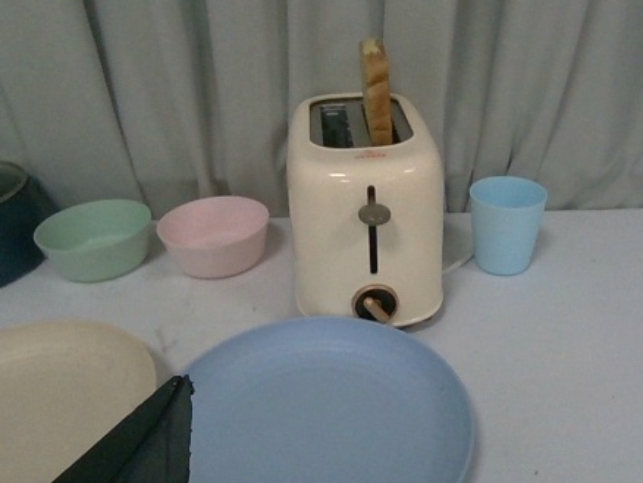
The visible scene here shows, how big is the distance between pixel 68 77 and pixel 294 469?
470 mm

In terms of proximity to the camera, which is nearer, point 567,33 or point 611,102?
point 567,33

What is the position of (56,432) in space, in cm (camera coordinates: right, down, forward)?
(-19.7, 14.2, 44.5)

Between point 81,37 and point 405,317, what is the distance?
0.432 meters

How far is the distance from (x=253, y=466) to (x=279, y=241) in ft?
1.063

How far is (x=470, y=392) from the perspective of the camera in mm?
453

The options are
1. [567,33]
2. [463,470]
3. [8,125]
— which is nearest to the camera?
[463,470]

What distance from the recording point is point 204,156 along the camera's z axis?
674 millimetres

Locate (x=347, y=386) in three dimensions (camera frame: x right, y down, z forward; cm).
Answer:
(2.1, 11.6, 46.5)

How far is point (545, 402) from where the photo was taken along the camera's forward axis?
0.437 metres

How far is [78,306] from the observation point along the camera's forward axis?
1.968 feet

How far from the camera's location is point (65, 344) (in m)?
0.525

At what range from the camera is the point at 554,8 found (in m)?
0.564

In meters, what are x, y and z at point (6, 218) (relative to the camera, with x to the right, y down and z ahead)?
(-0.323, -0.024, 0.621)

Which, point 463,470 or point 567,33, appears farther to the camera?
point 567,33

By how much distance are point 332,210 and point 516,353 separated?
0.200m

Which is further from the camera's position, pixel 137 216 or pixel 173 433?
pixel 137 216

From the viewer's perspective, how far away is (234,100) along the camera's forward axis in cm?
62.8

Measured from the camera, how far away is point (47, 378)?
1.636 feet

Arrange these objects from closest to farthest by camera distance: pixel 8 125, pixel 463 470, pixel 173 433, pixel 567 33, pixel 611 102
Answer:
pixel 173 433 < pixel 463 470 < pixel 567 33 < pixel 611 102 < pixel 8 125

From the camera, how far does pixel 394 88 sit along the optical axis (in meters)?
0.609

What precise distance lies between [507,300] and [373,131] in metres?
0.211

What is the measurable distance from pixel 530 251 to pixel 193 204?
38.0 cm
